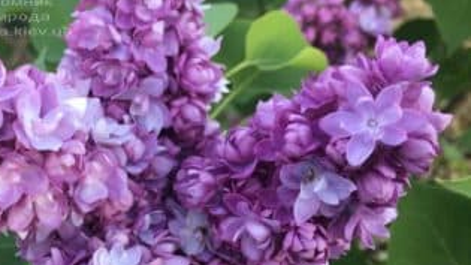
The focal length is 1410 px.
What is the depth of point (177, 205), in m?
0.44
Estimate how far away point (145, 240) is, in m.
0.43
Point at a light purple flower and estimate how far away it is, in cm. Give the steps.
Pixel: (368, 122)
Endpoints: (332, 136), (399, 105)
Size in the image = √((399 − 332)² + (136 − 105)²) = 74 px
Real size ≈ 2.0 cm
Distance = focal length × real size / size in the image = 1410 × 2.0 / 74 = 38.1 cm
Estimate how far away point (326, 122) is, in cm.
38.3
